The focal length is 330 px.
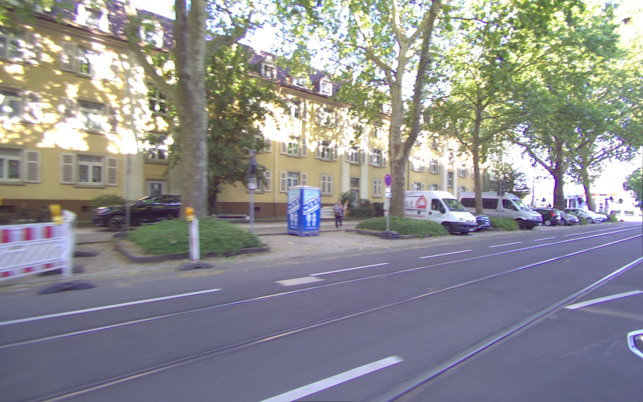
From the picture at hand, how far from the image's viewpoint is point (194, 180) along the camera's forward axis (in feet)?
34.3

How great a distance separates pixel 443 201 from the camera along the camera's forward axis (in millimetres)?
18116

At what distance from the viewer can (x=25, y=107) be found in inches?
658

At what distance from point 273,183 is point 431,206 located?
12.4 m

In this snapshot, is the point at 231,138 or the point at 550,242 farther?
the point at 231,138

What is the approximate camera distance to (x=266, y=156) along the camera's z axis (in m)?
25.6

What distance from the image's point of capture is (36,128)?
671 inches

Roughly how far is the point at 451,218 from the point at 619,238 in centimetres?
747

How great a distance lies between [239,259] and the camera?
9.28m

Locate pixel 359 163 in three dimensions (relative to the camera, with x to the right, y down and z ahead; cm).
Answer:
(346, -372, 3198)

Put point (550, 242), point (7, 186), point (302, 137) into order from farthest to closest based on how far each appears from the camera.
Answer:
point (302, 137) → point (7, 186) → point (550, 242)

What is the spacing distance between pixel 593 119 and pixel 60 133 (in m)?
31.3

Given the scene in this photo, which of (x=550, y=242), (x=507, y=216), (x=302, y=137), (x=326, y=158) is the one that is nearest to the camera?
(x=550, y=242)

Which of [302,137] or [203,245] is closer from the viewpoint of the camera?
[203,245]

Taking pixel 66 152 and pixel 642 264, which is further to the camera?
pixel 66 152

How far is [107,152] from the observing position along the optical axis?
62.5 ft

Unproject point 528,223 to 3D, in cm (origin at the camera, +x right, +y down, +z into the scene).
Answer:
(1450, 137, 2331)

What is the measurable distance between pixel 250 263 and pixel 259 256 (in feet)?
3.51

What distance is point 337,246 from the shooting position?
12.1m

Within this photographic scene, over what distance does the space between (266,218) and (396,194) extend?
8587mm

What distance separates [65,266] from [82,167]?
14382 millimetres

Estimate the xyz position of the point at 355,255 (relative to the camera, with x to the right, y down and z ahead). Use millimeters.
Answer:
(958, 1522, 10021)

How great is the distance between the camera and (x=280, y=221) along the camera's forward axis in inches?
850
